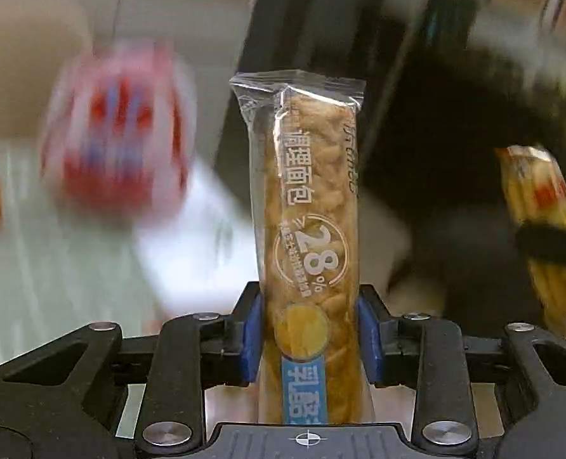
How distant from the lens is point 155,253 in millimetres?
587

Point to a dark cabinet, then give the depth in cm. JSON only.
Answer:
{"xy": [495, 78], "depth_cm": 185.5}

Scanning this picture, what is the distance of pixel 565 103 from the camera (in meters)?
1.71

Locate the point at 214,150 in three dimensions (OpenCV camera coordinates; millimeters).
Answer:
(-247, -279, 1670)

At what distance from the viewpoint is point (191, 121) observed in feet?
2.00

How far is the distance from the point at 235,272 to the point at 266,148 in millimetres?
472

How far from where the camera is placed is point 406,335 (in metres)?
0.11

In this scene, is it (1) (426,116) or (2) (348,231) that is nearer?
(2) (348,231)

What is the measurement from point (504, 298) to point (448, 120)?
64.07 inches

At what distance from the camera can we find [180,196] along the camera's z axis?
24.84 inches

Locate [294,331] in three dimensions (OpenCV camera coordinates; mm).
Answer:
(3, 27, 126)

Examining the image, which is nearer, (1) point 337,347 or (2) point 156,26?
(1) point 337,347

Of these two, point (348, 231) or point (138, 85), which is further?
point (138, 85)

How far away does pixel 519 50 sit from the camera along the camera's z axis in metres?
1.99

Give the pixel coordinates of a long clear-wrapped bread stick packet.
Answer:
[308, 219]

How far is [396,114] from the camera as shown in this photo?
93.55 inches

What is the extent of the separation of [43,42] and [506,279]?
1183 millimetres

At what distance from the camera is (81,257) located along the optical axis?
0.54 m

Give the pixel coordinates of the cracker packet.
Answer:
(546, 206)

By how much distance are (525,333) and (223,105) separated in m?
1.57
